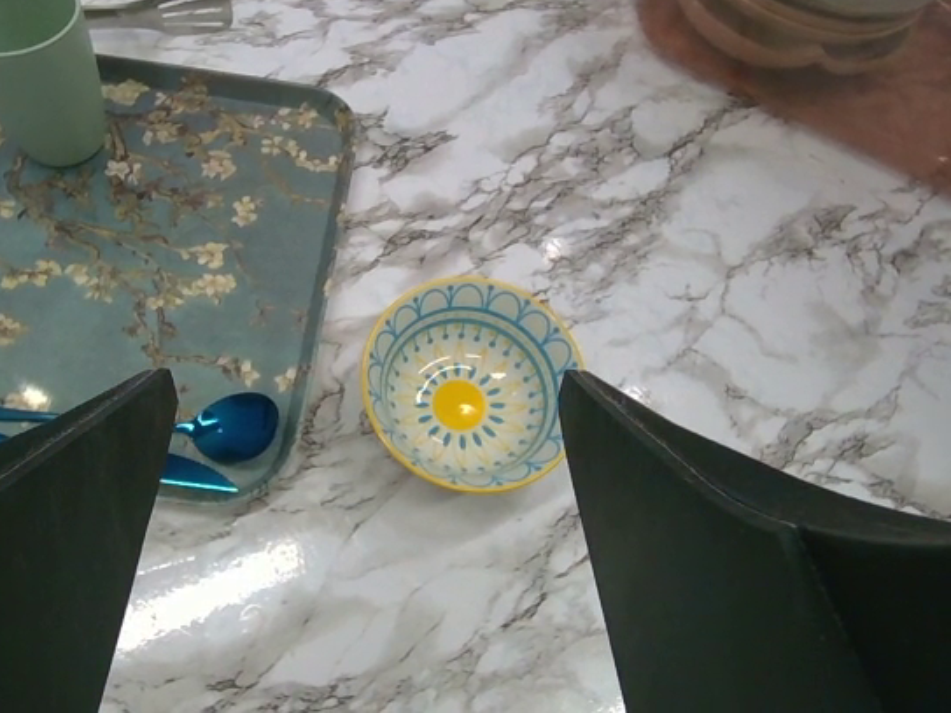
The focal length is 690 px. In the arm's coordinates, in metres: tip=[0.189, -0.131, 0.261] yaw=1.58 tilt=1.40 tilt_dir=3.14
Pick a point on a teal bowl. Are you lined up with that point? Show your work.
Teal bowl: pixel (466, 358)
Going straight down, the gripper lands at: (348, 571)
Gap right in the image ≈ 0.067 m
Gap up in the image ≈ 0.120 m
Image right, in the arm's axes = (cos(yaw), sin(yaw)) = (cos(1.58), sin(1.58)) = (-0.009, 1.000)
Image up, in the arm's axes = (-sin(yaw), cos(yaw)) = (-1.000, -0.009)
Move = gap right * image right + gap up * image up = 0.067 * (-0.009, 1.000) + 0.120 * (-1.000, -0.009) = (-0.121, 0.066) m
Target = tip + move = (0.189, -0.131) + (-0.121, 0.066) = (0.068, -0.065) m
Length of the move = sqrt((-0.121)^2 + 0.066^2) = 0.138 m
Lined up (within 0.02 m)? 0.138 >= 0.02, so no
